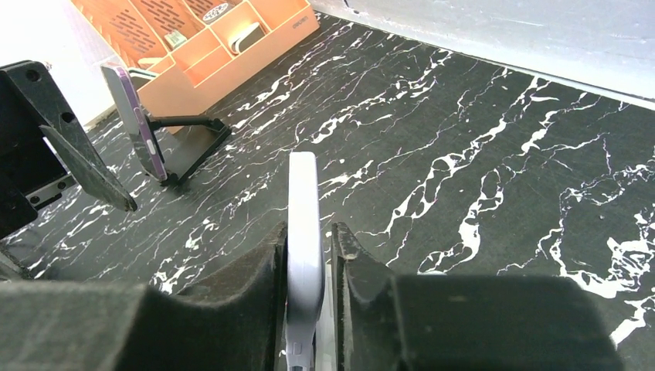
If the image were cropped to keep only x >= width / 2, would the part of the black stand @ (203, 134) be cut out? Yes.
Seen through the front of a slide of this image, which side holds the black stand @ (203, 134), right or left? Left.
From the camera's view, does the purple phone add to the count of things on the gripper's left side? Yes.
